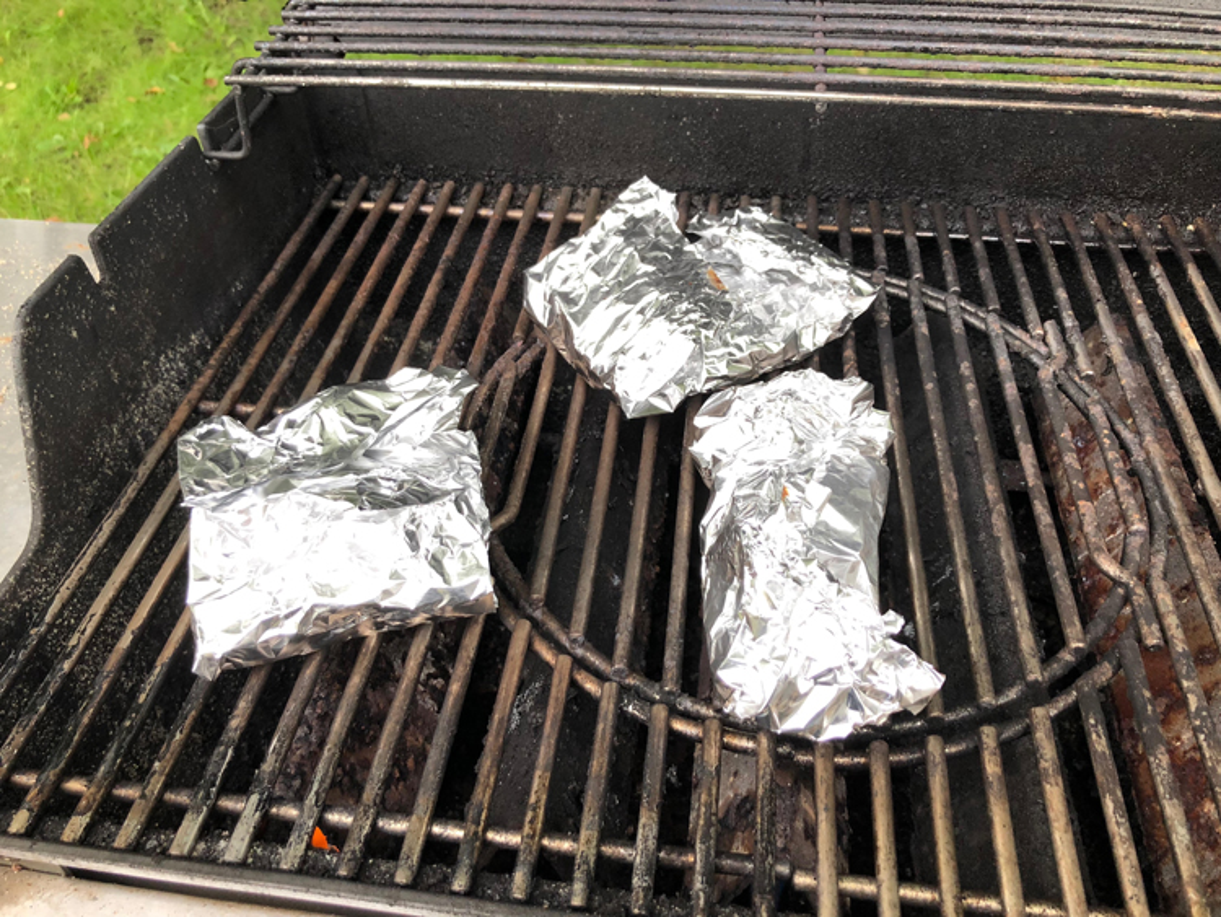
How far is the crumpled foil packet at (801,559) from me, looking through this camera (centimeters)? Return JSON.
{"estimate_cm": 43.7}
